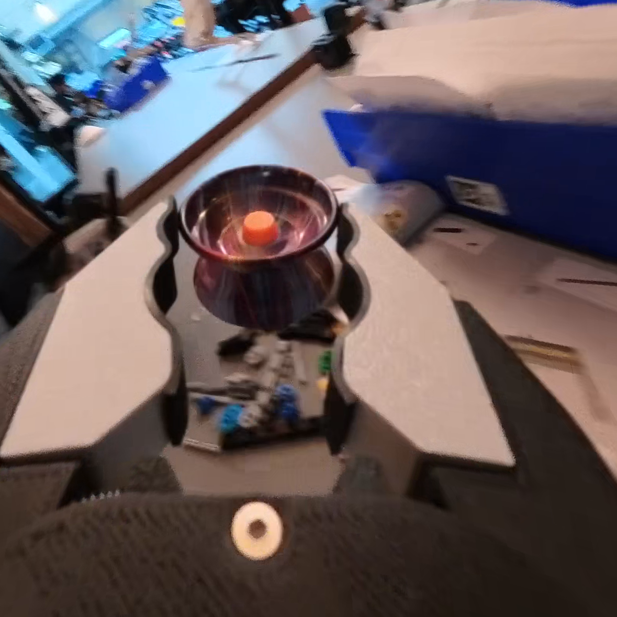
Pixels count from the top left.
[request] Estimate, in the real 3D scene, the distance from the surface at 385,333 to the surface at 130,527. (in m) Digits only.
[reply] 0.053
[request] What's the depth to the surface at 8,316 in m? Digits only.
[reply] 1.035
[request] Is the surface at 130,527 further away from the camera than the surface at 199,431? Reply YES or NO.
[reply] NO
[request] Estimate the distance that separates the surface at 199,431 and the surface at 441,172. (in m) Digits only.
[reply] 0.269
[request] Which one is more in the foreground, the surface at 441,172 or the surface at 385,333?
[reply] surface at 385,333
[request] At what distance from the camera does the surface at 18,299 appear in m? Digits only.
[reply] 1.092
